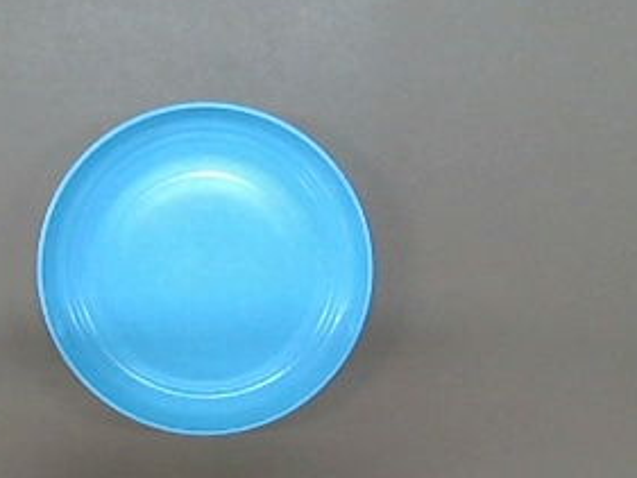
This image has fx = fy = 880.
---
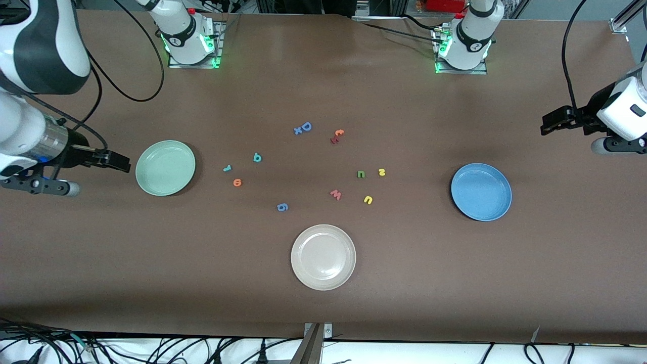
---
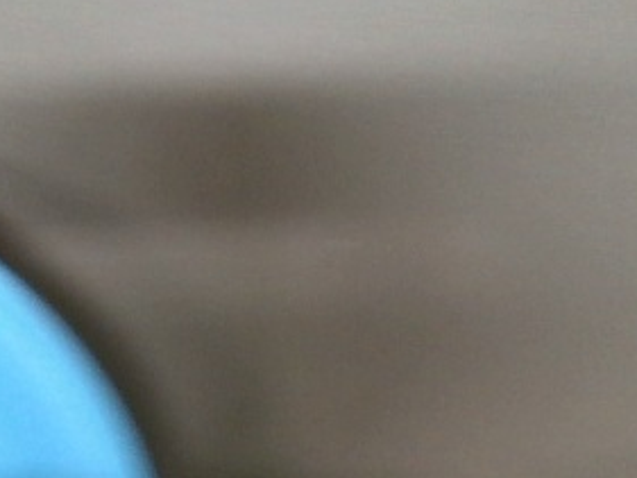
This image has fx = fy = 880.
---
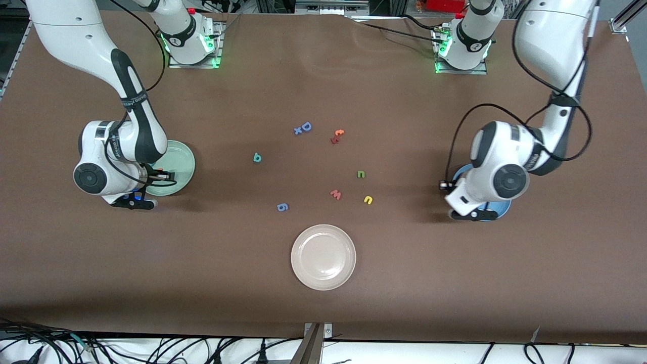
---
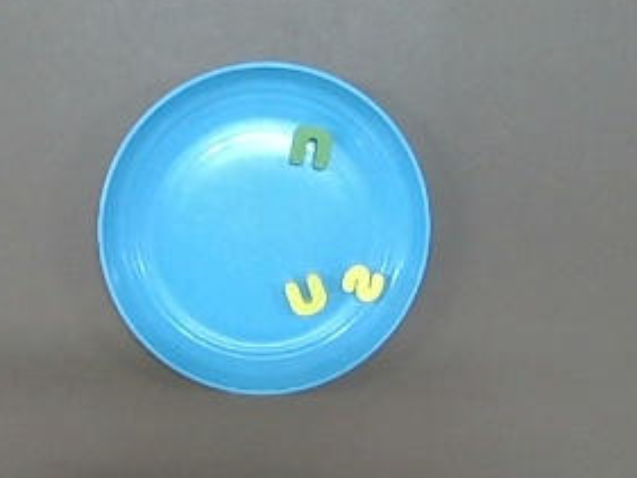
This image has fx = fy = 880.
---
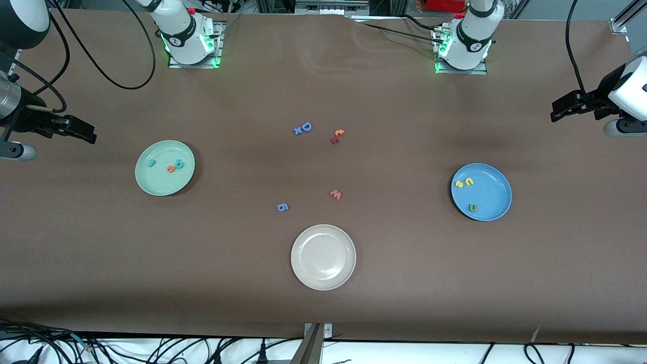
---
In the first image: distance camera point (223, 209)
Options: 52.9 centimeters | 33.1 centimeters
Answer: 52.9 centimeters
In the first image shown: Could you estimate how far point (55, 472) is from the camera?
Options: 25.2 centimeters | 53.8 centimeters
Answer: 53.8 centimeters
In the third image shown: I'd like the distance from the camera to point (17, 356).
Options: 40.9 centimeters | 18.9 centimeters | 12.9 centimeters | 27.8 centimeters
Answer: 18.9 centimeters
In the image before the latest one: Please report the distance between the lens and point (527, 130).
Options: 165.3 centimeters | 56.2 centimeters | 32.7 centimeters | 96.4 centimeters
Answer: 56.2 centimeters
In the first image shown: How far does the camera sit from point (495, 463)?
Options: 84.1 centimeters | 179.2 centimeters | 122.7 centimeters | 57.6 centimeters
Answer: 57.6 centimeters
